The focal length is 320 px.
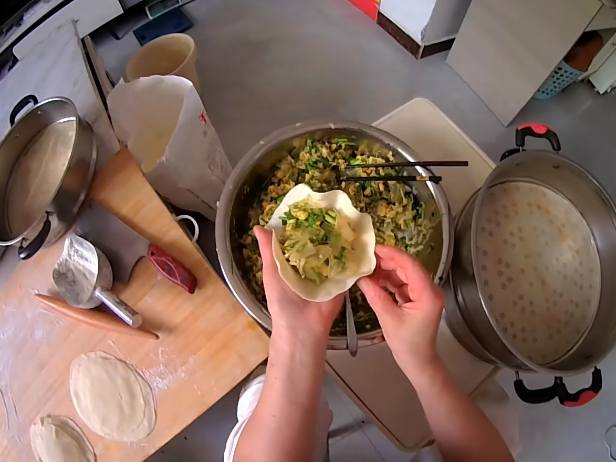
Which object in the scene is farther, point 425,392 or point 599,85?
point 599,85

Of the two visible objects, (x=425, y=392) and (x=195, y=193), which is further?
(x=195, y=193)

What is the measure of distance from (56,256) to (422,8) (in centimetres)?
138.6

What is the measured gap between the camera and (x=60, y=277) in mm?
470

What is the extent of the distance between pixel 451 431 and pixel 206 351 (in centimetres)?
35.9

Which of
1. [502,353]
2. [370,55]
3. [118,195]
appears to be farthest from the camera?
[370,55]

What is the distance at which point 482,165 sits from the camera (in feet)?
1.850

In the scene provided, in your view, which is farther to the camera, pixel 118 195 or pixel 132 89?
pixel 132 89

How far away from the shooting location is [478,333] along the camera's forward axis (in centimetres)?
39.4

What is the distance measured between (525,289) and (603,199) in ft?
0.706

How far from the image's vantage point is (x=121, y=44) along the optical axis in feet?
4.148

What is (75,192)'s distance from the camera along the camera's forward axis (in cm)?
51.8

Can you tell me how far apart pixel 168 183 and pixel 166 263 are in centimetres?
26.5

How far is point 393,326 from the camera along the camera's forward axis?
0.308 metres

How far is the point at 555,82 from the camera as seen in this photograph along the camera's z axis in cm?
99.2

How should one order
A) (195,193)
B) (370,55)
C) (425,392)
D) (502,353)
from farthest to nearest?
(370,55) > (195,193) > (502,353) > (425,392)

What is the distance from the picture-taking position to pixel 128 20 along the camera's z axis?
1291 mm

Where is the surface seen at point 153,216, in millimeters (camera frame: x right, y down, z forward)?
(-269, -26, 519)

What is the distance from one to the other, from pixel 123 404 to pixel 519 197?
75.7 cm

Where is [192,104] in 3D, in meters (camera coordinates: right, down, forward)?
(-0.242, -0.264, 0.608)

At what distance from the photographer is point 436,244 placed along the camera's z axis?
1.489 feet

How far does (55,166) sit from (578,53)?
1.744 meters

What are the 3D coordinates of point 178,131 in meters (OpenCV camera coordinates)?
(-0.260, -0.199, 0.588)
